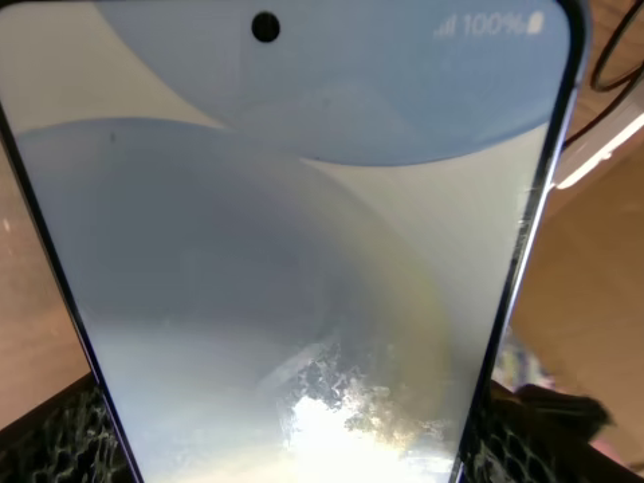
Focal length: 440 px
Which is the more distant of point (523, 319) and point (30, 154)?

point (523, 319)

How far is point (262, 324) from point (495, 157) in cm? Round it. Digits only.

4

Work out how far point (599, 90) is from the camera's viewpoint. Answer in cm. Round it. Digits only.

36

